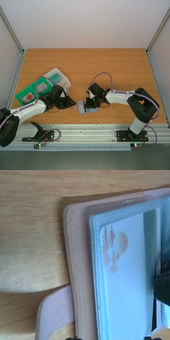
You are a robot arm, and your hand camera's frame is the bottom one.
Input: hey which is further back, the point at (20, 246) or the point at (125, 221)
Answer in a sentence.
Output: Between the point at (20, 246) and the point at (125, 221), the object deeper in the scene is the point at (125, 221).
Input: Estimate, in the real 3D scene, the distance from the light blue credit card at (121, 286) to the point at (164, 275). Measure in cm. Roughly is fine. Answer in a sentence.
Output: Measured in 3D, the distance from the light blue credit card at (121, 286) to the point at (164, 275) is 3 cm.
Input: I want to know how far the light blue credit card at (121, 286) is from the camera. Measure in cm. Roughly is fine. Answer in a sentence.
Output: The distance from the camera to the light blue credit card at (121, 286) is 16 cm.
